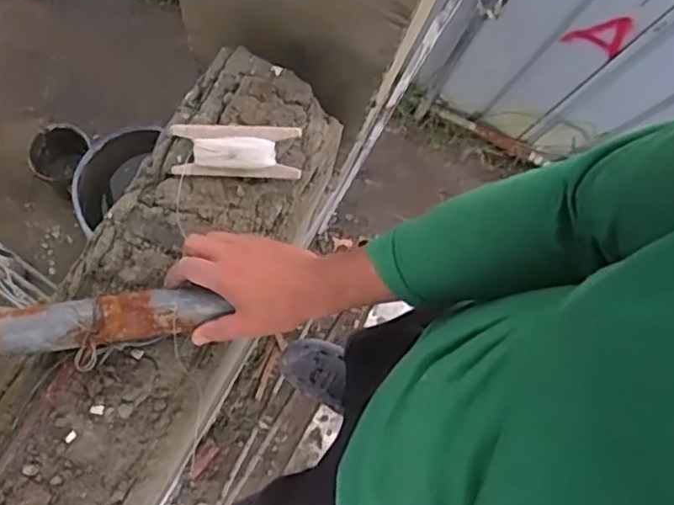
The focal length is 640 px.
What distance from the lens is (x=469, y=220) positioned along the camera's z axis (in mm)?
505

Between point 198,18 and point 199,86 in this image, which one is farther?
point 198,18

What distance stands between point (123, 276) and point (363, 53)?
37.4 centimetres

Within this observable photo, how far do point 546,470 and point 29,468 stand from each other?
0.552 metres

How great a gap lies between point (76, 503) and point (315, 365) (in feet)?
2.832

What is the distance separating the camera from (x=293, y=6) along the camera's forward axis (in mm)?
728

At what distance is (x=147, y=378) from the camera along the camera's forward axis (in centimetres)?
67.9

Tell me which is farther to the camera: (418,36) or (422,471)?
(418,36)

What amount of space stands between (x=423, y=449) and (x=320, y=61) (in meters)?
0.539

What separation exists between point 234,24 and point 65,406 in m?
0.522

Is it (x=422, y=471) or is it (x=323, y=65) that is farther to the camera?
(x=323, y=65)

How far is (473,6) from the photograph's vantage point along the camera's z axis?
223.2 cm

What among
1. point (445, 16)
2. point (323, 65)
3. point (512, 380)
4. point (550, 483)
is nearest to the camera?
point (550, 483)

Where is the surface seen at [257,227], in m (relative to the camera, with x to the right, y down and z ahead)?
(-0.092, -0.029, 0.724)

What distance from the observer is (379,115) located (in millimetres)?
1525

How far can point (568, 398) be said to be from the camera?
30.6 centimetres

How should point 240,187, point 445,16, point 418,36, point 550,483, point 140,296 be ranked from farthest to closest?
point 418,36 → point 445,16 → point 240,187 → point 140,296 → point 550,483

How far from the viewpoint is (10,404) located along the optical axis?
666 millimetres

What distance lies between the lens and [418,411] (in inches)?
17.97

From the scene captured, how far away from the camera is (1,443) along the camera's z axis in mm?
644

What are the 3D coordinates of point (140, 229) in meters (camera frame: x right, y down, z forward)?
(-0.222, -0.026, 0.698)

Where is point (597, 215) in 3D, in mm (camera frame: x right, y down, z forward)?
(159, -25, 435)

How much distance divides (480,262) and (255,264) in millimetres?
216
